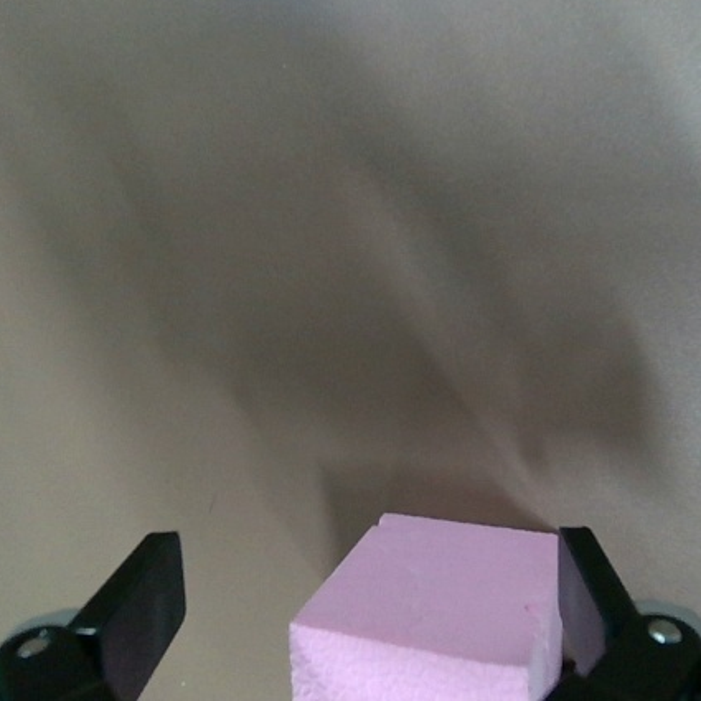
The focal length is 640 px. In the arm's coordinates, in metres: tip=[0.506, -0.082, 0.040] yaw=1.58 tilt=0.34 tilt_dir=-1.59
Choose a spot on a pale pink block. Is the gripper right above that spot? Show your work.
Pale pink block: at (437, 611)
Spot straight below the gripper: (423, 481)
Offset right in the image ~ 0.020 m
Offset up in the image ~ -0.011 m
Image right, in the arm's axes = (cos(yaw), sin(yaw)) = (cos(1.58), sin(1.58)) = (-0.009, 1.000)
Image up, in the arm's axes = (-sin(yaw), cos(yaw)) = (-1.000, -0.009)
Move = offset right * image right + offset up * image up = 0.020 * (-0.009, 1.000) + (-0.011) * (-1.000, -0.009) = (0.011, 0.020) m
Goal = tip + move = (0.506, -0.082) + (0.011, 0.020) = (0.517, -0.062) m
Length of the move = sqrt(0.011**2 + 0.020**2) = 0.023 m
Lined up (within 0.02 m)? 0.023 >= 0.02, so no
